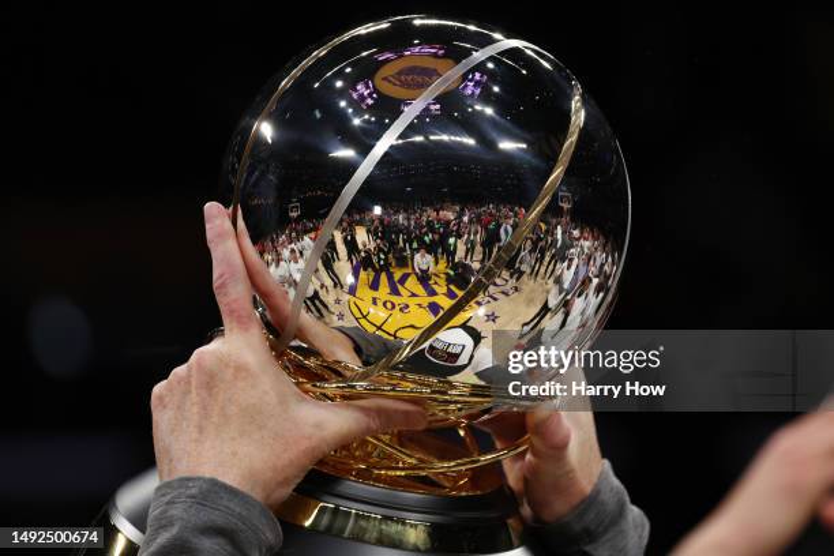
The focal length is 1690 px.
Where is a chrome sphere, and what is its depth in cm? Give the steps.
Location: (435, 196)
Endpoints: (247, 112), (618, 275)
Span in the image = √((618 − 247)² + (275 − 112)²) = 405 px
Actual span ≈ 24.0 cm
Distance = focal length × actual span / span in the image = 1690 × 24.0 / 405 = 100.1 cm
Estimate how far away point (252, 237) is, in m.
1.035
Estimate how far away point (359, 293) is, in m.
0.999
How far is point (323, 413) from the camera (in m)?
1.034
